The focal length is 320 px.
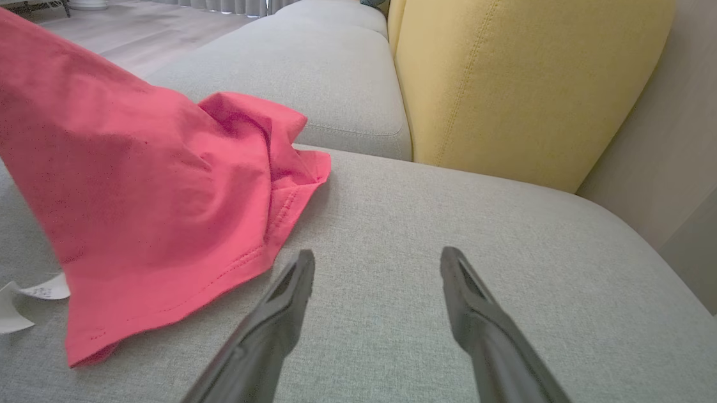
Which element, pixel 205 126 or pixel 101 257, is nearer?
pixel 101 257

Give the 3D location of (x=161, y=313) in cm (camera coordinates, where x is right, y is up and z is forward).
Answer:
(-11.9, -6.8, 18.6)

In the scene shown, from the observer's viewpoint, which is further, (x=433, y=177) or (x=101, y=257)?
(x=433, y=177)

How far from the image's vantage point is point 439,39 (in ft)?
1.979

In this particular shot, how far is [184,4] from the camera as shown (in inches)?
133.27

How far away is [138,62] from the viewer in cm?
177.2

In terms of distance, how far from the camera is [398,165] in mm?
432

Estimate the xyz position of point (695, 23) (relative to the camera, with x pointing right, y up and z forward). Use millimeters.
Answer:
(490, 263, 433)

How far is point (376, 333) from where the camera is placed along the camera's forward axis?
0.207 m

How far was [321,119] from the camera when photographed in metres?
0.603

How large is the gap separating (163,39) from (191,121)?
2.487 m

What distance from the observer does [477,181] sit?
1.399 feet

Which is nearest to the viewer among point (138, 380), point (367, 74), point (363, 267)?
point (138, 380)

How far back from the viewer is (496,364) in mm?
61

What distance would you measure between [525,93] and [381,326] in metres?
0.439

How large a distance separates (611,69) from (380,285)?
0.489m

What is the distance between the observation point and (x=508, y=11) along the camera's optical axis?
440 mm

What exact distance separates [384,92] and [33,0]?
2.854m

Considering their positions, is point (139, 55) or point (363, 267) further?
point (139, 55)

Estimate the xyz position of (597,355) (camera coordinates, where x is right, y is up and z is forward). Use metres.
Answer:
(0.181, -0.116, 0.216)

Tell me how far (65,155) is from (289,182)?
0.151 metres

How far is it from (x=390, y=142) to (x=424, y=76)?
0.171m

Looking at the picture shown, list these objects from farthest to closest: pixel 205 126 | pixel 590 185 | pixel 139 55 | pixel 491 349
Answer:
pixel 139 55, pixel 590 185, pixel 205 126, pixel 491 349
